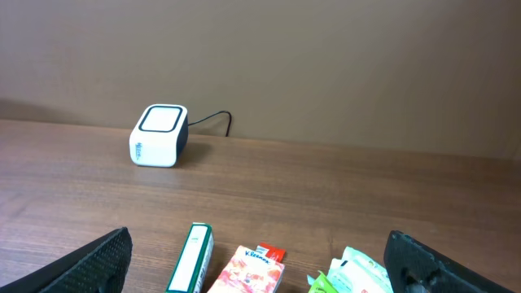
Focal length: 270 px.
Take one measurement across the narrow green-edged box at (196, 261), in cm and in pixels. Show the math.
True size ≈ 3.1 cm
Endpoints: (180, 255), (207, 266)
Size in pixels = √((207 − 180)² + (266 − 255)²) = 29 px
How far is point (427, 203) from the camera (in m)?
0.432
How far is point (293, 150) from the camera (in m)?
0.586
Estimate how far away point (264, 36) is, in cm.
54.2
